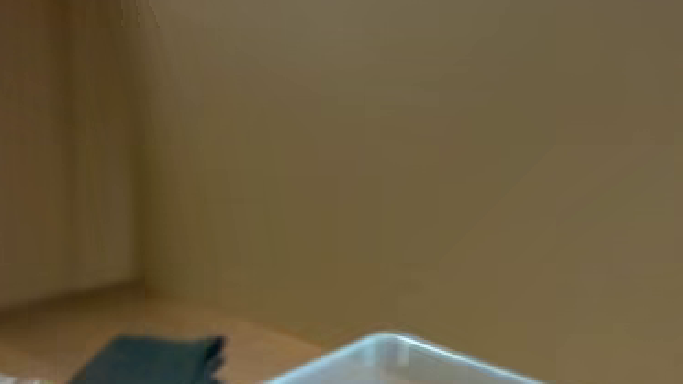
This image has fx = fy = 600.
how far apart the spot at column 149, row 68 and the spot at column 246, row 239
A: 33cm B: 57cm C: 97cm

A: 33cm

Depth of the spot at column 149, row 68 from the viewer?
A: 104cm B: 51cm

A: 104cm

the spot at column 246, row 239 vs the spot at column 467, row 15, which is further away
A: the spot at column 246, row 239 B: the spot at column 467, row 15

A: the spot at column 246, row 239

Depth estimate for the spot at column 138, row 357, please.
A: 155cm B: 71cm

B: 71cm

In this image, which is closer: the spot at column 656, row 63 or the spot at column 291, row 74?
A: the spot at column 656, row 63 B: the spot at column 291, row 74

A: the spot at column 656, row 63

